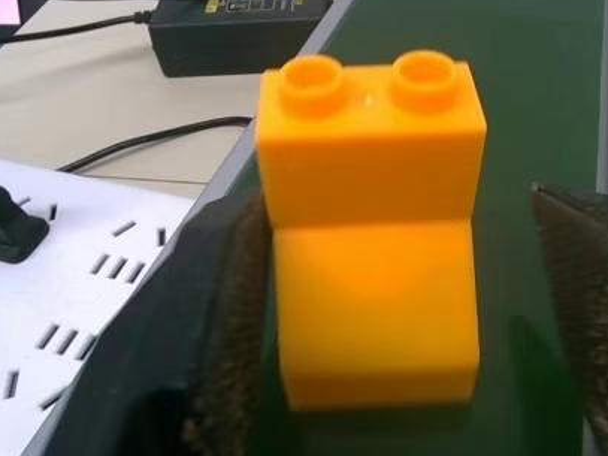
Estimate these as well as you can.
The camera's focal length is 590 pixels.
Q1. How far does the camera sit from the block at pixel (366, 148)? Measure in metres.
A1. Approx. 0.088 m

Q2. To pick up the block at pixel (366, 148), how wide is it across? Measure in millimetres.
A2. Approx. 33 mm

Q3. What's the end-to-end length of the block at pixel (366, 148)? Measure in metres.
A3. Approx. 0.055 m

